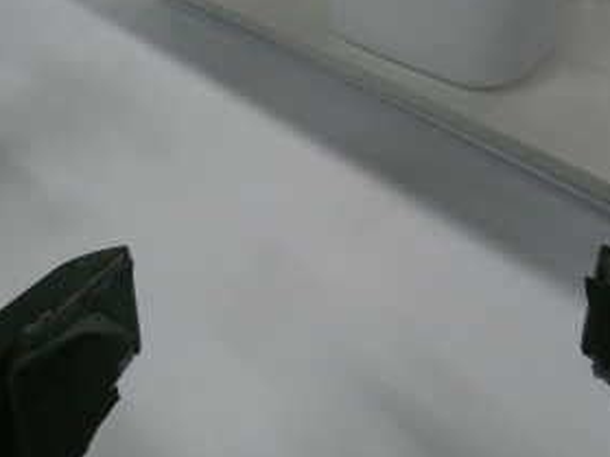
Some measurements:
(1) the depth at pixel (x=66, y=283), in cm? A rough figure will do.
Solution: 8 cm.
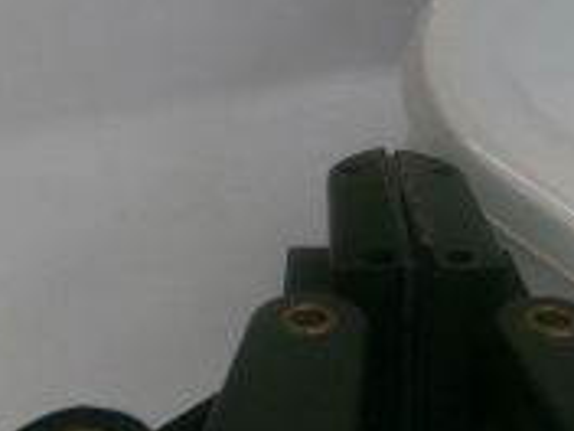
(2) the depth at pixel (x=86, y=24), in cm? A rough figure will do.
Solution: 19 cm.
